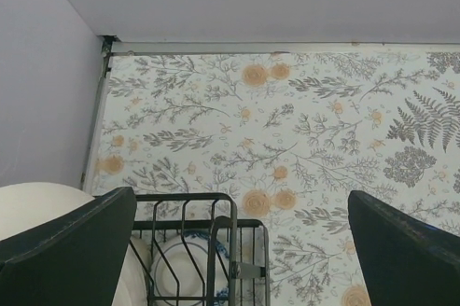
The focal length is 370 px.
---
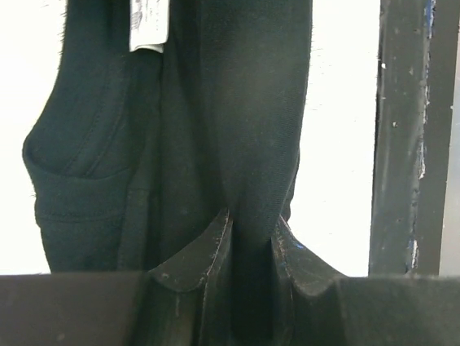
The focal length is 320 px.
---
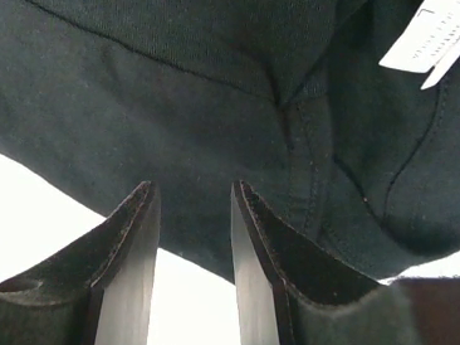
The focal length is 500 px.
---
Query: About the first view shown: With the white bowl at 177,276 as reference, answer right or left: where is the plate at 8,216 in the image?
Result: left
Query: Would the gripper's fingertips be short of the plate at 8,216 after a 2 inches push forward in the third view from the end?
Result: no
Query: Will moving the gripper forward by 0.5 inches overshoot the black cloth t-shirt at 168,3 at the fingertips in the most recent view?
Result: no
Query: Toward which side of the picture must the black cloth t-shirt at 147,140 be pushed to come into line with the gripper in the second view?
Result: right
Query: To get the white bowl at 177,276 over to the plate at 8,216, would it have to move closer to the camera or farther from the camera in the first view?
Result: closer
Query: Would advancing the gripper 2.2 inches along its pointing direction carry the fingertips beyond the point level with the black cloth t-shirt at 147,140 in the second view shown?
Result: yes
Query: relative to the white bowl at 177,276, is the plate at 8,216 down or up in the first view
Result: up
